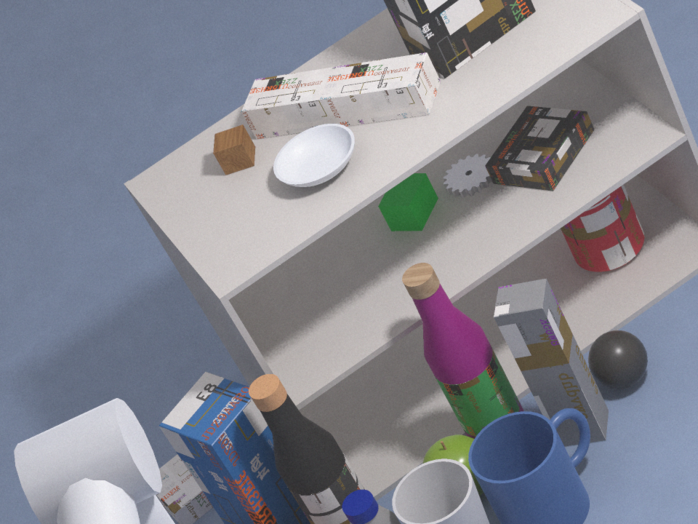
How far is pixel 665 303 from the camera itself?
2.100 meters

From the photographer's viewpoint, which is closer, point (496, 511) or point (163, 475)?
point (496, 511)

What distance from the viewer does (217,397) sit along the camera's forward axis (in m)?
1.956

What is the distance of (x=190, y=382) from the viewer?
2305 millimetres

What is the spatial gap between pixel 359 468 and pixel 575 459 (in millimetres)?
241

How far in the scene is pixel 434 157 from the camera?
1.904 metres

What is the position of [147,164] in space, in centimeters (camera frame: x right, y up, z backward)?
(-25.1, 12.2, -264.7)

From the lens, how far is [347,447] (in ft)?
6.962

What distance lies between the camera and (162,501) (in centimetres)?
214.4

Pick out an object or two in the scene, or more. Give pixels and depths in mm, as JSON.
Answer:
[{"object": "gear", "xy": [467, 176], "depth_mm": 2096}, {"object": "block", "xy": [408, 204], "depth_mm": 2057}]

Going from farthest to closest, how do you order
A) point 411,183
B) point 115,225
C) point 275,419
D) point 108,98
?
point 108,98
point 115,225
point 411,183
point 275,419

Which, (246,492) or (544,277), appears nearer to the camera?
(246,492)

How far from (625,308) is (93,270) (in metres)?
0.718

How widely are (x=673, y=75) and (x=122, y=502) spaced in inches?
42.01

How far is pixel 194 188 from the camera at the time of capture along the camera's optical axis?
2009mm

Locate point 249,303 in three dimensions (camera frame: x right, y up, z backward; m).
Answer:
(-0.099, -0.041, -2.102)

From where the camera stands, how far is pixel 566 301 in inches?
84.64

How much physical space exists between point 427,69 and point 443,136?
0.075 m
